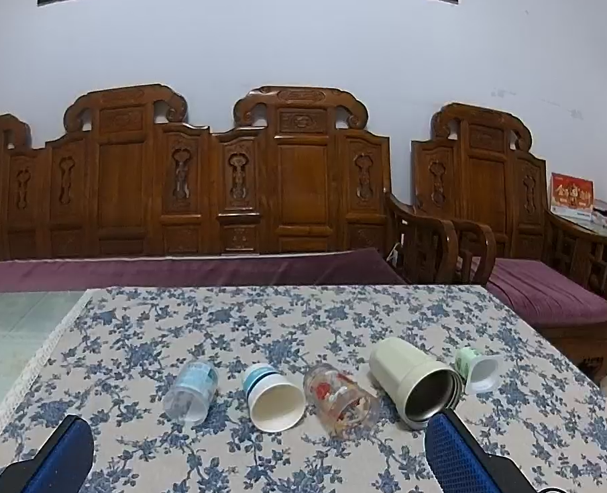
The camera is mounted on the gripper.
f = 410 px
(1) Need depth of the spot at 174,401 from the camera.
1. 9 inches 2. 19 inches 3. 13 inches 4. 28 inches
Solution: 2
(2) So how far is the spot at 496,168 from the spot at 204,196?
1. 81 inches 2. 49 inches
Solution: 2
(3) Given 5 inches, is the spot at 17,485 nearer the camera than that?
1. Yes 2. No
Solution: 1
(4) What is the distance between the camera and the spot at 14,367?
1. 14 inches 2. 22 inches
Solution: 2
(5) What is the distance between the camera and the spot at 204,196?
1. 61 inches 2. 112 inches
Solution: 1
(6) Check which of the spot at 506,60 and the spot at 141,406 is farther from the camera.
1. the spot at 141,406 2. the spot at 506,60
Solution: 2
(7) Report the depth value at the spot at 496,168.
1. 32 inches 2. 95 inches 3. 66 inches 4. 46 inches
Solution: 3
